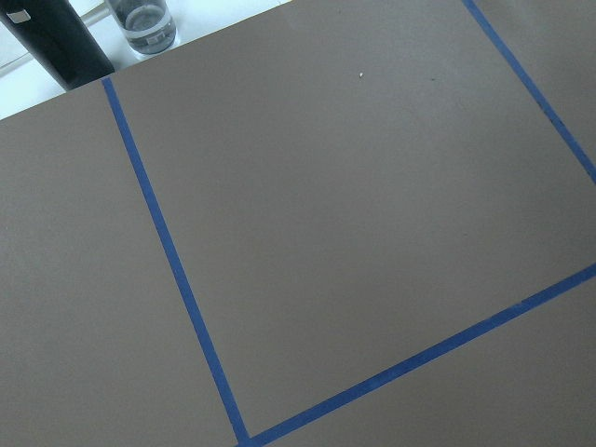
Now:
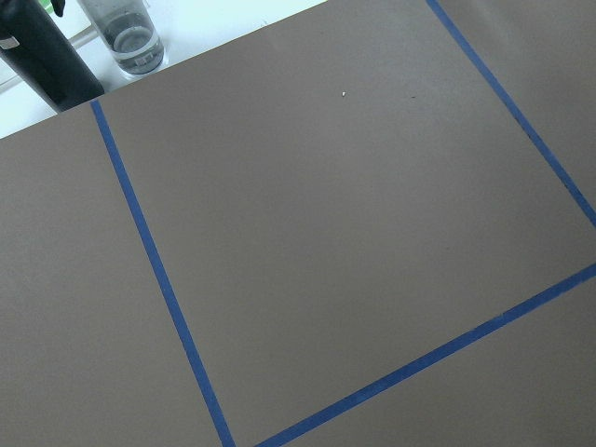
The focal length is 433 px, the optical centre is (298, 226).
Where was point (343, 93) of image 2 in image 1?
[360, 74]
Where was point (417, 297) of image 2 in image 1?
[434, 283]
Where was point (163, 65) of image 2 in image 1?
[175, 44]
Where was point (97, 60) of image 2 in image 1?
[108, 38]
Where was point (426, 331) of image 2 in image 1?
[443, 318]
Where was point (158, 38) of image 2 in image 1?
[171, 18]
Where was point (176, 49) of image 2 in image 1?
[188, 28]
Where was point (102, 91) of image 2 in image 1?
[113, 70]
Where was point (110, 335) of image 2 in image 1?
[121, 316]
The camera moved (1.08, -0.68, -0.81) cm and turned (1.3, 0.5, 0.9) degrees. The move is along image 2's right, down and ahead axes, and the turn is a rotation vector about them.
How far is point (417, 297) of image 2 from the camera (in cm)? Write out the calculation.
In image 1: (434, 283)
Lens distortion: small
Corrected for the turn = (434, 283) rotated by (-1.3, -0.5, -0.9) degrees = (431, 291)
Disparity in x = 431 − 417 = 14 px
Pixels from centre = 431 − 298 = 133 px
Depth = (focal length × move right − pixels from centre × move ahead) / disparity = (433 × 1.08 − 133 × (-0.81)) / 14 = (467.64 − (-107.73)) / 14 = 575.37 / 14 = 41.1 cm
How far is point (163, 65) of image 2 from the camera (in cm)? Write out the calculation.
In image 1: (175, 44)
Lens distortion: small
Corrected for the turn = (175, 44) rotated by (-1.3, -0.5, -0.9) degrees = (169, 57)
Disparity in y = 57 − 65 = -8 px, too small to triangulate
Depth by eye ≈ 60.7 cm
